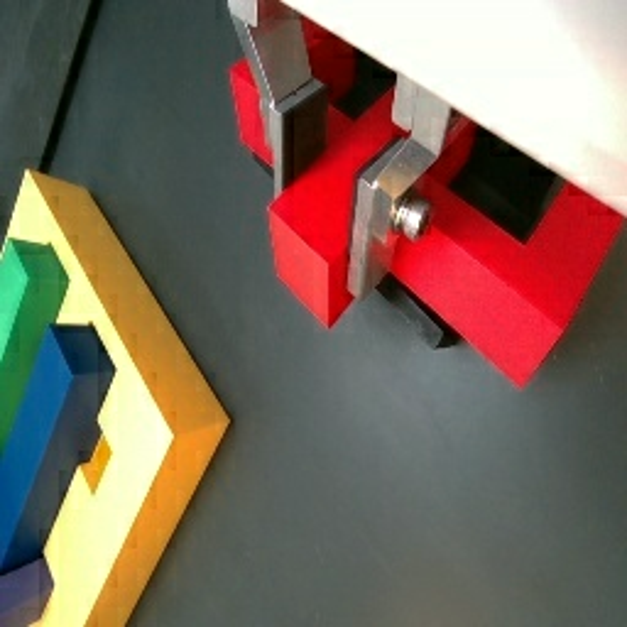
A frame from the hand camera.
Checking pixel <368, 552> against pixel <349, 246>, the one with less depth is pixel <349, 246>.
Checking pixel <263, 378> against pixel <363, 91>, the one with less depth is pixel <363, 91>.
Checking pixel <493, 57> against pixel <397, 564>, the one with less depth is pixel <493, 57>.
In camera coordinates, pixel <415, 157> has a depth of 4.9 in.
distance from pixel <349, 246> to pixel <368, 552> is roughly 5.7 in
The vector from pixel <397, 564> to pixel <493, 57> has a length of 7.9 in.
